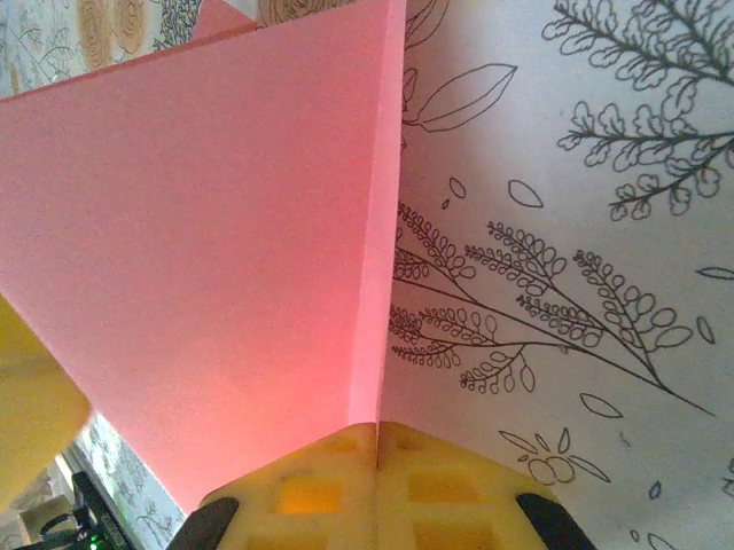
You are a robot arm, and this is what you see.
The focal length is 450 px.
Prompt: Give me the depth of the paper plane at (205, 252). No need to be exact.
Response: Approximately 3 inches.

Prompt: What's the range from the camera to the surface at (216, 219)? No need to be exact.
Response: Approximately 3 inches.

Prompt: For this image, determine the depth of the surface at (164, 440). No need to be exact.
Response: Approximately 3 inches.

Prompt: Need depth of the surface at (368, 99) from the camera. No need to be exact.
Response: Approximately 3 inches.

